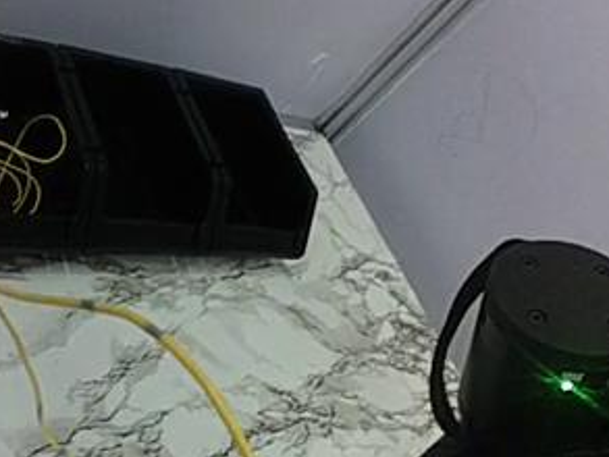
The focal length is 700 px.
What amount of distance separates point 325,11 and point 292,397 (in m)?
0.441

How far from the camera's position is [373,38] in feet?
2.839

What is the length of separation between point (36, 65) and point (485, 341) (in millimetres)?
460

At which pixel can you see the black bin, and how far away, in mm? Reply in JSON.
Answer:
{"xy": [109, 231], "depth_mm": 518}

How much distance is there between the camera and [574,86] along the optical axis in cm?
76.5

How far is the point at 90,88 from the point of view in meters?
0.604

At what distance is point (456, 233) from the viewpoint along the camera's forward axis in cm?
86.5

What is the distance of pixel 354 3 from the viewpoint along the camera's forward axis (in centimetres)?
79.4

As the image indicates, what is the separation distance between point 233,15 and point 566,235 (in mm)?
444

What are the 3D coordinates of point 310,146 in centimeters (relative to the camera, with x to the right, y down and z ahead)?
(0.8, -10.5, 89.6)

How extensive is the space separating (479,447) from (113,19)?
563mm

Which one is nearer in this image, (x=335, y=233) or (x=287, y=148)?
(x=287, y=148)

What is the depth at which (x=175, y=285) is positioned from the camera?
23.12 inches

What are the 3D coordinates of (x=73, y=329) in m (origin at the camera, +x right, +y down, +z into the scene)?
(-0.168, 0.072, 0.488)

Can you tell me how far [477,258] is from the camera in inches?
33.25

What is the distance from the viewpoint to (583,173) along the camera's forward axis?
2.487ft

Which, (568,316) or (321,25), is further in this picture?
(321,25)

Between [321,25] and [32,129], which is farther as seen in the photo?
[321,25]

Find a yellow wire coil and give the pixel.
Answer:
(5, 163)
